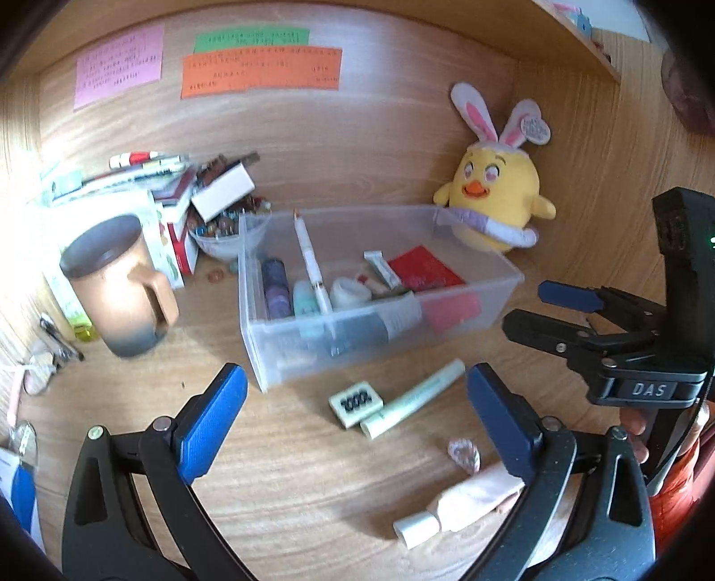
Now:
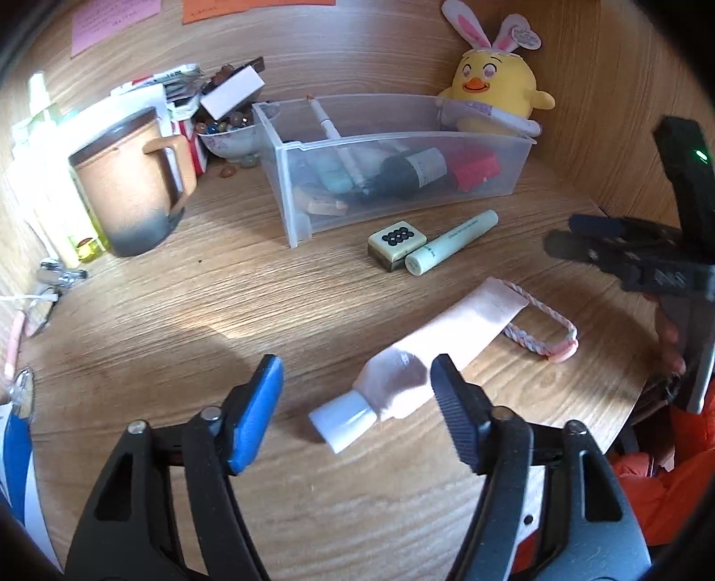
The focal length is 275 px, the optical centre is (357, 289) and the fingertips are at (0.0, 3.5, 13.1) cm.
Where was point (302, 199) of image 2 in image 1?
[271, 356]
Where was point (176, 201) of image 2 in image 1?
[162, 321]
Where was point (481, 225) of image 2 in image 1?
[443, 383]
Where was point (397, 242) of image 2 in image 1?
[354, 408]
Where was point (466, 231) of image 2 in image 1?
[425, 393]
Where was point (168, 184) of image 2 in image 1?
[154, 307]
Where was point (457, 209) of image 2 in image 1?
[428, 354]
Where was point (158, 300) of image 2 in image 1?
[147, 414]
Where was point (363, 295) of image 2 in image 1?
[318, 451]
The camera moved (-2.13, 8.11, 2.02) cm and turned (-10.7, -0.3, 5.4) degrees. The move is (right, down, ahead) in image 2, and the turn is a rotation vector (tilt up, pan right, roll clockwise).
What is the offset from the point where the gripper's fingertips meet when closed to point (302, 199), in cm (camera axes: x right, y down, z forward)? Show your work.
Same point in image 1: (271, 356)
Lens distortion: too large to triangulate
Depth by eye ≈ 17.2 cm
Right of the camera ≈ -3.7 cm
Down from the camera ≈ -5.9 cm
From the fingertips = (right, down, depth) - fingertips = (-3.7, -5.9, 17.2) - (0.0, 3.5, 13.1) = (-3.7, -9.4, 4.1) cm
Between the fingers? no
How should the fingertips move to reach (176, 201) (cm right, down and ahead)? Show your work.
Same point in image 1: (162, 321)
Lens distortion: too large to triangulate
Depth by eye ≈ 19.1 cm
Right of the camera ≈ -15.6 cm
Down from the camera ≈ -7.6 cm
From the fingertips = (right, down, depth) - fingertips = (-15.6, -7.6, 19.1) - (0.0, 3.5, 13.1) = (-15.6, -11.1, 6.0) cm
Between the fingers? no
